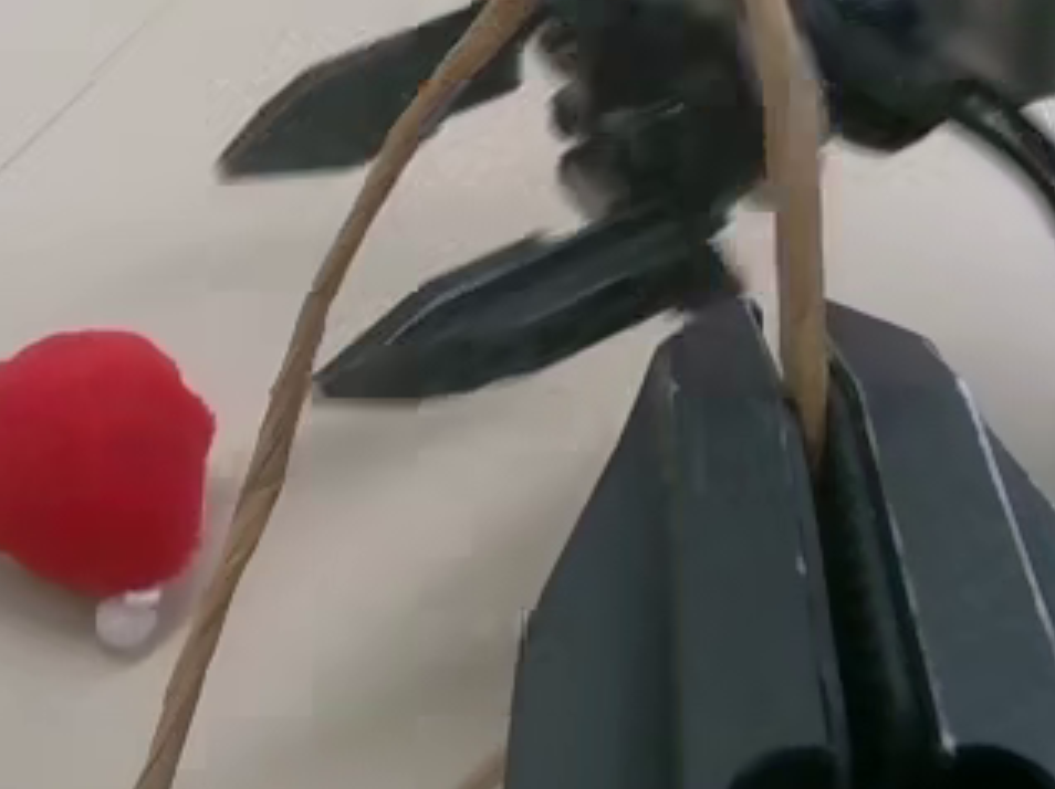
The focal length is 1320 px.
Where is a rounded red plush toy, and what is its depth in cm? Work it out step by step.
Pixel: (74, 452)
Edge pixels: (26, 566), (148, 342)
Size in pixels = √((148 − 26)² + (566 − 342)²) = 255 px
True size ≈ 5.6 cm
Distance = focal length × true size ÷ size in pixels = 1320 × 5.6 ÷ 255 = 29.0 cm
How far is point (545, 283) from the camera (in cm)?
24.7
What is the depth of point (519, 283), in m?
0.246
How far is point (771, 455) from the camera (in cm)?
7.2
